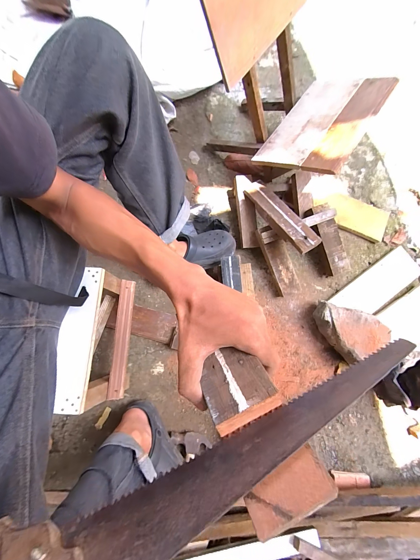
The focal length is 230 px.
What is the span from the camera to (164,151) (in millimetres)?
439

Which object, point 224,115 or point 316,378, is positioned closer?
point 316,378

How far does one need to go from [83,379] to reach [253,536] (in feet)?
1.873

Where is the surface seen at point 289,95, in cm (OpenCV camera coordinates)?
(24.7, -57.1, 71.8)

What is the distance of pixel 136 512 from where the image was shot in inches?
6.59

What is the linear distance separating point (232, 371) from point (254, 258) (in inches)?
22.10

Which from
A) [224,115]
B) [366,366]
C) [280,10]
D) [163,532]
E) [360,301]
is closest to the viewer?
[163,532]

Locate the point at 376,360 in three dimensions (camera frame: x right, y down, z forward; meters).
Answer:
(0.148, 0.072, 0.206)

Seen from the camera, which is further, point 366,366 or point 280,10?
point 280,10

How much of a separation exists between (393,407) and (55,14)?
1.763m

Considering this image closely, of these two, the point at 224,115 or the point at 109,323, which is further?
the point at 224,115

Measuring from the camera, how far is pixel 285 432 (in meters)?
0.179

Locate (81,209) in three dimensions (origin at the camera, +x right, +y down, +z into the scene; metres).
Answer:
(-0.160, -0.088, 0.289)

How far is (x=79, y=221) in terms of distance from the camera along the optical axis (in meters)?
0.294

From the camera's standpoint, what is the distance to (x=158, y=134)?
0.411 m

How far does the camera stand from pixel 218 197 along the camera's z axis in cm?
79.6

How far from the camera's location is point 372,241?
78.2 centimetres

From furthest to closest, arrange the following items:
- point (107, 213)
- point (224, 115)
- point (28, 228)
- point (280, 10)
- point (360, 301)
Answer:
point (224, 115) > point (360, 301) > point (280, 10) > point (28, 228) > point (107, 213)

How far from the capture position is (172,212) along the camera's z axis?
54.5 centimetres

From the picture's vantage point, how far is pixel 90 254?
73.0 cm

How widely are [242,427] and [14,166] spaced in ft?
1.039

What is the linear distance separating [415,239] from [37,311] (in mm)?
1151

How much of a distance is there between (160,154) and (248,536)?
2.929 ft
